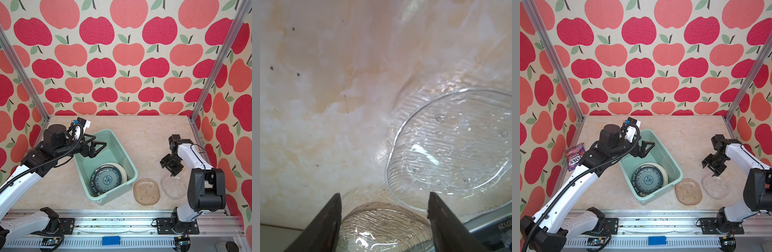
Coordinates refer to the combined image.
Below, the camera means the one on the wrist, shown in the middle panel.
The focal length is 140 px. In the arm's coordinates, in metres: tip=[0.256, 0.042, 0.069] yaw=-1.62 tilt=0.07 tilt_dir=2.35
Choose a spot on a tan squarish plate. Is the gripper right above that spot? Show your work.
Tan squarish plate: at (384, 227)
Spot straight below the gripper: (387, 143)
Gap right in the picture ≈ -0.002 m
Gap up in the picture ≈ -0.159 m
Picture right, in the arm's axes = (cos(yaw), sin(yaw)) = (cos(-1.62), sin(-1.62)) = (-0.049, -0.999)
Picture up, in the arm's axes = (-sin(yaw), cos(yaw)) = (0.999, -0.049)
Move = gap right * picture right + gap up * picture up = -0.002 * (-0.049, -0.999) + (-0.159) * (0.999, -0.049) = (-0.159, 0.010) m
Goal = tip + move = (0.256, 0.042) + (-0.159, 0.010) = (0.097, 0.052) m
Length of the move = sqrt((-0.159)^2 + 0.010^2) = 0.159 m
Lined up (within 0.02 m)? 0.159 >= 0.02, so no
